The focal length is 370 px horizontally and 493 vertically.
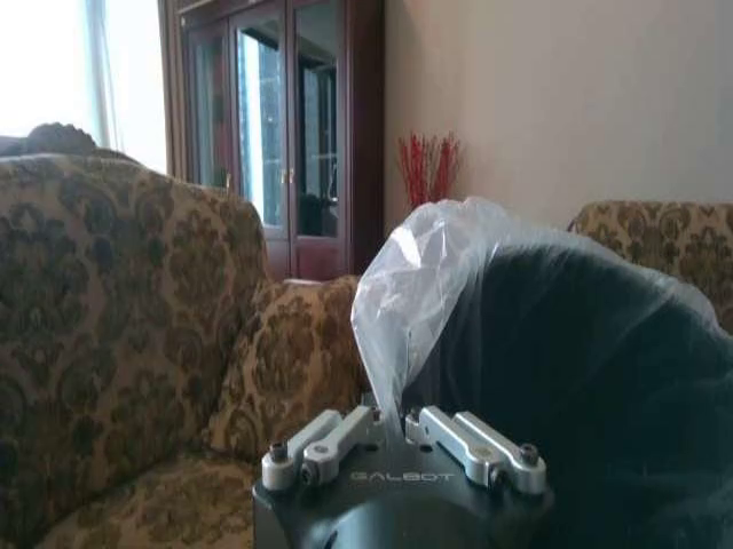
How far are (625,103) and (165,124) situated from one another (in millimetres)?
3045

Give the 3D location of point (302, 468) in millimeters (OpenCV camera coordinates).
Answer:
(-24, 51, 132)

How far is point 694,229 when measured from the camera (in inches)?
60.01

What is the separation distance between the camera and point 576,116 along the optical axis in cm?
195.8

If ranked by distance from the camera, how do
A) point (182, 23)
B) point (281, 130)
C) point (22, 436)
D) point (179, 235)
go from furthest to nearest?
point (182, 23) > point (281, 130) > point (179, 235) > point (22, 436)

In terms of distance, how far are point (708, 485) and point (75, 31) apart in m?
3.352

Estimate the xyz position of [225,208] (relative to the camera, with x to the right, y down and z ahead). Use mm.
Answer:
(-449, -158, 1150)

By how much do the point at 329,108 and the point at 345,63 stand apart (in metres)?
0.218

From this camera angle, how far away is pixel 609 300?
0.240m

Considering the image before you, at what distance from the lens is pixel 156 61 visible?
283.1 centimetres

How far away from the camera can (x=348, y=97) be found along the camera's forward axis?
2.143m

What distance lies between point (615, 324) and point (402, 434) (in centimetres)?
16.4

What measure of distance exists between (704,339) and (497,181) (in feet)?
6.820

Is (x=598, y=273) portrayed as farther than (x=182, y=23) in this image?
No

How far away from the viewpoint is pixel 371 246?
7.804 ft

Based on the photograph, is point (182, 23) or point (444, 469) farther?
point (182, 23)

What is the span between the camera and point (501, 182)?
2166 mm

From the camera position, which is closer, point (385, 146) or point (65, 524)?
point (65, 524)

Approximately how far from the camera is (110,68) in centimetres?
257.8

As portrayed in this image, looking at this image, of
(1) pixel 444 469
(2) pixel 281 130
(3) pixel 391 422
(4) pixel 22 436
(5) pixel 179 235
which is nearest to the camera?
(1) pixel 444 469

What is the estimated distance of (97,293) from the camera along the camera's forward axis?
811 millimetres

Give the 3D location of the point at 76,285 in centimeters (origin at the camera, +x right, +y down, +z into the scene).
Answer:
(-61.8, 1.4, 77.8)

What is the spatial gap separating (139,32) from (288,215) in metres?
1.600
